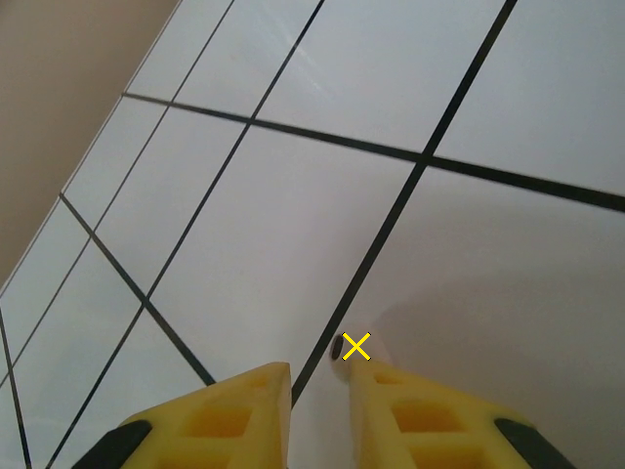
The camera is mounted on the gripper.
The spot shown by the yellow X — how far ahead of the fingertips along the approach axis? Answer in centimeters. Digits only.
1.6
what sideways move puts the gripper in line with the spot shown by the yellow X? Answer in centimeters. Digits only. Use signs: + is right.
+1.1
